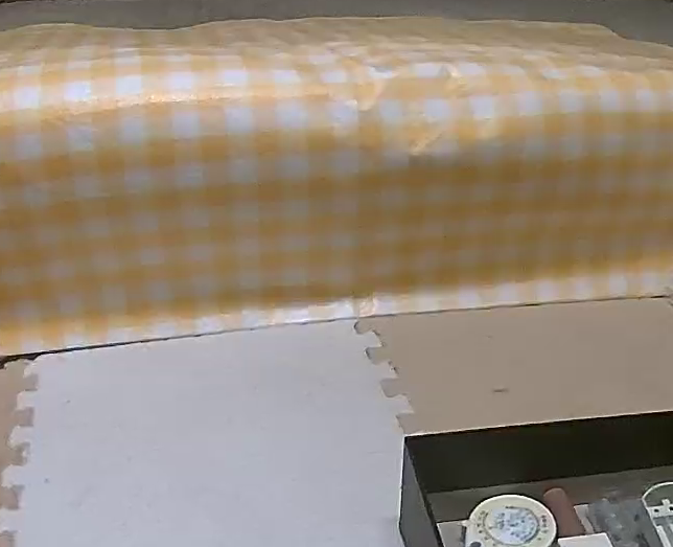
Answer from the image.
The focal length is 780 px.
Is distance camera to pixel <205, 176> smaller than 30 centimetres? (yes/no)
no
Does pixel <199, 362> fall at a range of less than 30 centimetres from the camera? (yes/no)
no
What's the distance to pixel <636, 300> from the camera position in cm?
About 72.6 centimetres from the camera.
Which lies at a shorter distance from the camera: pixel <144, 149> or pixel <216, 318>?
Pixel <144, 149> is the nearer one.
What's the camera depth reading for pixel <255, 201> in cm?
Around 60.3 centimetres.
